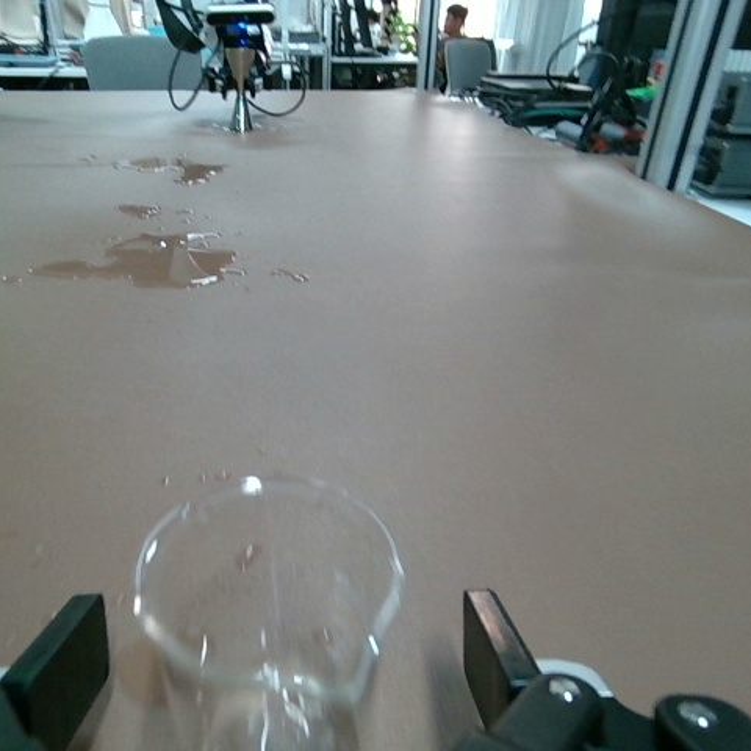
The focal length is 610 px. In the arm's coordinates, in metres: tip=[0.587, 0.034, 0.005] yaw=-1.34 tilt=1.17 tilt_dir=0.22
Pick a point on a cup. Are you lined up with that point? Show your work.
Cup: pixel (269, 579)
Going straight down, the gripper lands at: (287, 629)
Offset right in the picture ~ -0.006 m
Offset up in the picture ~ 0.017 m
Picture right, in the arm's axes = (cos(yaw), sin(yaw)) = (cos(-1.34), sin(-1.34)) = (0.229, -0.973)
Picture up, in the arm's axes = (-sin(yaw), cos(yaw)) = (0.973, 0.229)
Move = offset right * picture right + offset up * picture up = -0.006 * (0.229, -0.973) + 0.017 * (0.973, 0.229) = (0.015, 0.010) m
New position = tip + move = (0.587, 0.034) + (0.015, 0.010) = (0.602, 0.044) m
Length of the move = sqrt(0.015**2 + 0.010**2) = 0.018 m
Lined up (within 0.02 m)? 0.018 < 0.02, so yes
